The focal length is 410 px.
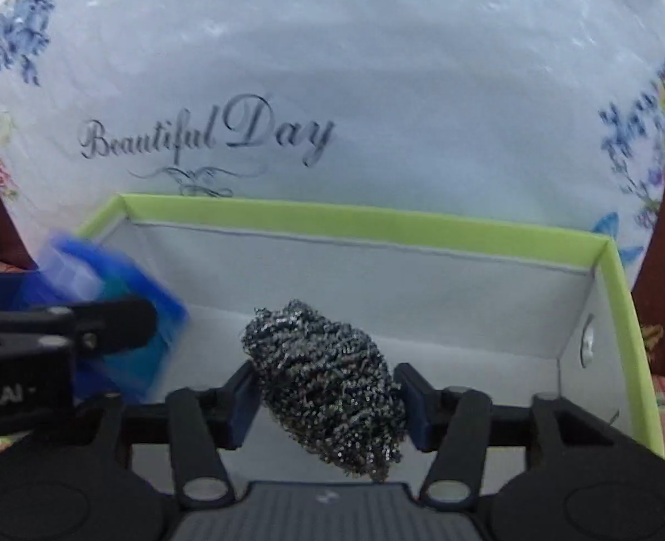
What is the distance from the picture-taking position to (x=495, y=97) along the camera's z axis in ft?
0.47

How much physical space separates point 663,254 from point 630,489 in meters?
0.16

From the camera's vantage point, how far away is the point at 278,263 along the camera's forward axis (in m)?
0.22

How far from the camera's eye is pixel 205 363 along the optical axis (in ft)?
0.78

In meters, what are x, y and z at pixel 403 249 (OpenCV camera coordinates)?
(0.033, -0.010, 0.189)

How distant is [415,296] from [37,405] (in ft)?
0.56

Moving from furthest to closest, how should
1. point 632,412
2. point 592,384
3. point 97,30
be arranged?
point 97,30 → point 592,384 → point 632,412

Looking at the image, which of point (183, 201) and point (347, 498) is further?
point (183, 201)

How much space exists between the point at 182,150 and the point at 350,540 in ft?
0.67

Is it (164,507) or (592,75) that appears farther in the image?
(592,75)

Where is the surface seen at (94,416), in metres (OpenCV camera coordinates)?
(-0.051, 0.032, 0.075)

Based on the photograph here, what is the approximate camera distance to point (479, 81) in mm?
143

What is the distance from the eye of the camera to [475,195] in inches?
6.77

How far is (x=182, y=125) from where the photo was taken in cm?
19.4

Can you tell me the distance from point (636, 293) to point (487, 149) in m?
0.11

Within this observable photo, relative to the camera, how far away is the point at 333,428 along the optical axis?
11.1 centimetres

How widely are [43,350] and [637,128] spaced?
0.685 ft

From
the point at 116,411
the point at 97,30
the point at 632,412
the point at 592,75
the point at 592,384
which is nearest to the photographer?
the point at 116,411

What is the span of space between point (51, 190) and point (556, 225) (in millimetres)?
330

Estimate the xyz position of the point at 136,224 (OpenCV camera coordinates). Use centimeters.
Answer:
(-12.4, -2.9, 24.0)

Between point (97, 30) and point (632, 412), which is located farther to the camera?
point (97, 30)

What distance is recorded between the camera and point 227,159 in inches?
7.79

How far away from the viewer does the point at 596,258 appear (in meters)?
0.16
